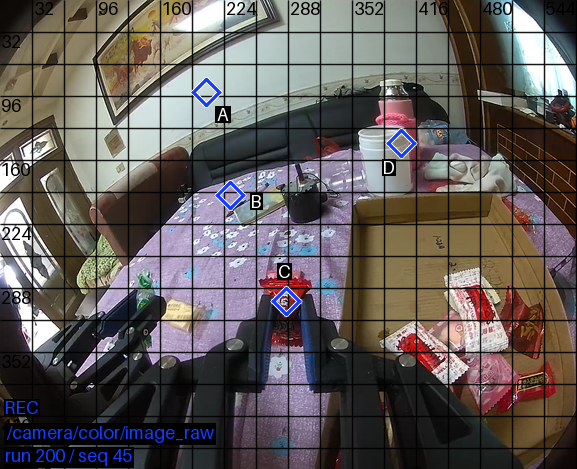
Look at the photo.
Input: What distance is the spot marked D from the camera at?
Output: Its depth is about 27.5 cm.
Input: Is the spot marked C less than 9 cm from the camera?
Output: no
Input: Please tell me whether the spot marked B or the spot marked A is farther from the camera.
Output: the spot marked A
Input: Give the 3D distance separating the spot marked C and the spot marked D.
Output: Close to 29.6 cm.
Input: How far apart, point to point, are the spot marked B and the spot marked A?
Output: Just about 142.5 cm.
